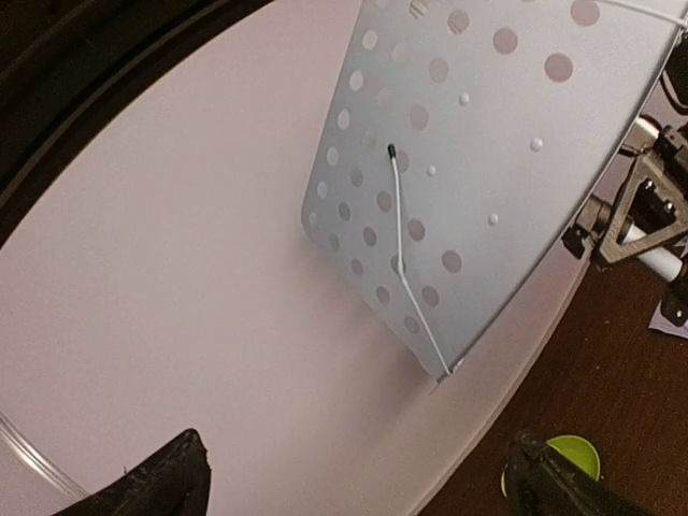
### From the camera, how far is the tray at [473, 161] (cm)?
24.0cm

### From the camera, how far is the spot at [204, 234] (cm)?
52.4cm

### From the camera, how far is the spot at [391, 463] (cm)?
64.3cm

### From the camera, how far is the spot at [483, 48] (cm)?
20.8cm

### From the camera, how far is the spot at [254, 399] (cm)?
57.7cm

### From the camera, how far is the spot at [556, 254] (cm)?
78.9cm

